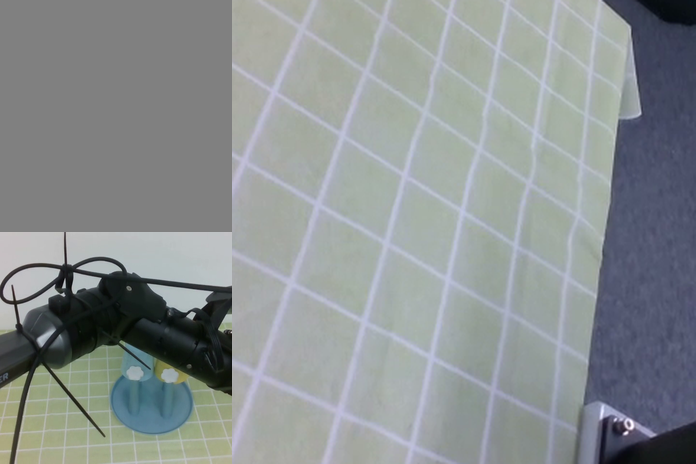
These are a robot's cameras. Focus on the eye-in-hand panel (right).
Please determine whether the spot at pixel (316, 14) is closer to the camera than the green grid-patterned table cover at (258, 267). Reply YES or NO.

NO

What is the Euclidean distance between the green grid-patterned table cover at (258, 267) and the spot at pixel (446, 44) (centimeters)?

Roughly 25.8 cm.

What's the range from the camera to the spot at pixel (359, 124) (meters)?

About 0.504 m from the camera.

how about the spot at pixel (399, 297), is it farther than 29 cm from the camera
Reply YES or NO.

YES

